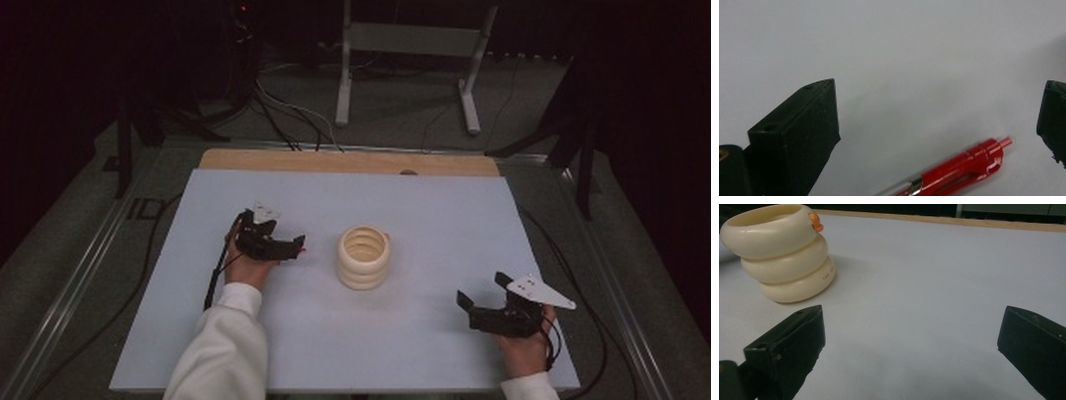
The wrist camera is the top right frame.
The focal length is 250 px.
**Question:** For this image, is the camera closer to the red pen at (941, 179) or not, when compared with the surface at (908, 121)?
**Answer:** yes

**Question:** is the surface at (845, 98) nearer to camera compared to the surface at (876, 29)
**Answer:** yes

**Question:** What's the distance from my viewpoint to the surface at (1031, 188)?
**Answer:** 121 millimetres

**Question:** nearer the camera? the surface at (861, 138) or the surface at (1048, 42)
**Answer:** the surface at (861, 138)

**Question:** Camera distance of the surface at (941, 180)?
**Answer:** 118 millimetres

